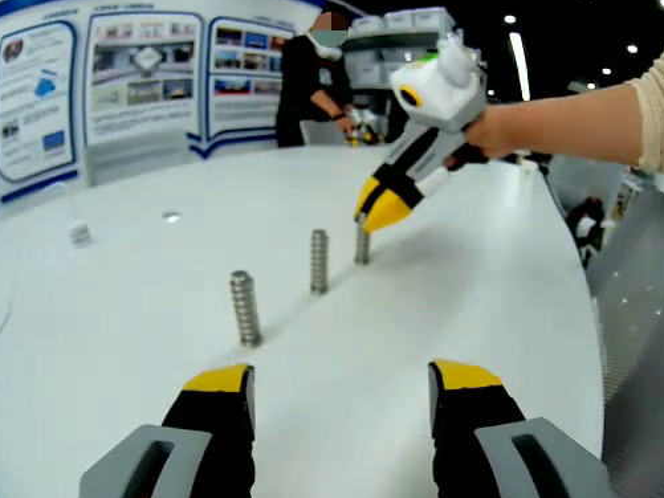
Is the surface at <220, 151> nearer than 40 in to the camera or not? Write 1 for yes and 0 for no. 0
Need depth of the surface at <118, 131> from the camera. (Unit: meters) Around 1.407 m.
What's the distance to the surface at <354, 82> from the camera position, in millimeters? Around 2536 mm.
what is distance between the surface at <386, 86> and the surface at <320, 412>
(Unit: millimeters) Around 2778 mm.
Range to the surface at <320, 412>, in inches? Around 5.7 in.
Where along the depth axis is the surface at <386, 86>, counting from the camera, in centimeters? Around 232.7 cm.
